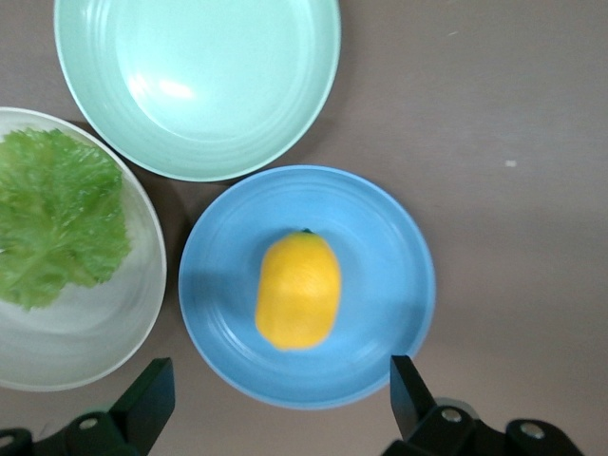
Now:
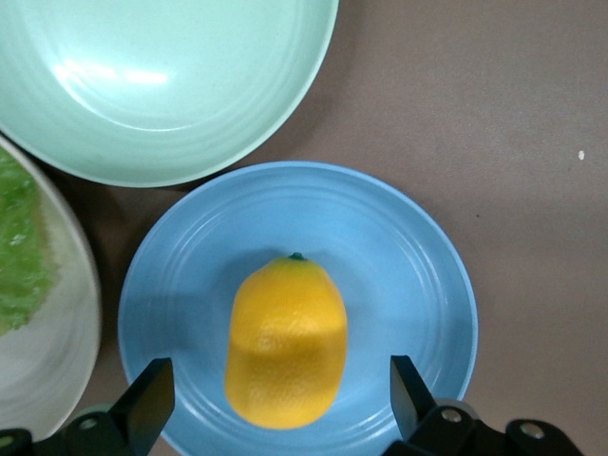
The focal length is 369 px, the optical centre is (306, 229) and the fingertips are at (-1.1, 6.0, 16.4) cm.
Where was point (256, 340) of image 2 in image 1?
[279, 285]
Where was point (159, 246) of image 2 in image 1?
[209, 224]
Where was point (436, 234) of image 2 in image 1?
[406, 219]
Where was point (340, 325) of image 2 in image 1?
[336, 277]
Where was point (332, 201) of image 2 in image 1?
[332, 194]
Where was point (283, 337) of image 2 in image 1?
[298, 283]
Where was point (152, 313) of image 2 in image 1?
[202, 273]
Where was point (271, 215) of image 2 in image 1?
[288, 203]
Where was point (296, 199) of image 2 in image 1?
[306, 191]
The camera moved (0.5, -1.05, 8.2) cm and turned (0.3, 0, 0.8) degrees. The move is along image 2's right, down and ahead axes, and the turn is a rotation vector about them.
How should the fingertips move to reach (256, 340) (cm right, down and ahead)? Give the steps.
Match in image 1: (279, 285)
Lens distortion: small
Without the rotation = (279, 285) rotated by (-0.3, 0, -0.8) degrees = (280, 287)
Disparity in y = 287 - 340 = -53 px
Pixels from centre = 287 - 229 = 58 px
Depth = (focal length * move down - pixels from centre * move ahead) / disparity = (369 * (-1.05) - 58 * 8.2) / (-53) = (-387.45 - 475.6) / (-53) = -863.05 / (-53) = 16.3 cm
Right of the camera = (x - centre x) * depth / focal length = (256 - 306) * 16.3 / 369 = -2.2 cm
Down from the camera = (y - centre y) * depth / focal length = (340 - 229) * 16.3 / 369 = 4.9 cm
Offset = (right, down, depth) - fingertips = (-2.2, 4.9, 16.3) - (-1.1, 6.0, 16.4) = (-1.1, -1.1, -0.1) cm
Between the fingers? maybe
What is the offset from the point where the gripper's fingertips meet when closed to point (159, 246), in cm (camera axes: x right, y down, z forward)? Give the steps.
Match in image 1: (209, 224)
Lens distortion: small
Without the rotation = (209, 224) rotated by (-0.3, 0, -0.8) degrees = (209, 227)
Disparity in x = 209 - 159 = 50 px
Pixels from centre = 209 - 306 = -97 px
Depth = (focal length * move right - pixels from centre * move ahead) / disparity = (369 * 0.5 - (-97) * 8.2) / 50 = (184.5 - (-795.4)) / 50 = 979.9 / 50 = 19.6 cm
Right of the camera = (x - centre x) * depth / focal length = (159 - 306) * 19.6 / 369 = -7.8 cm
Down from the camera = (y - centre y) * depth / focal length = (246 - 229) * 19.6 / 369 = 0.9 cm
Offset = (right, down, depth) - fingertips = (-7.8, 0.9, 19.6) - (-1.1, 6.0, 16.4) = (-6.7, -5.1, 3.2) cm
Between the fingers? no
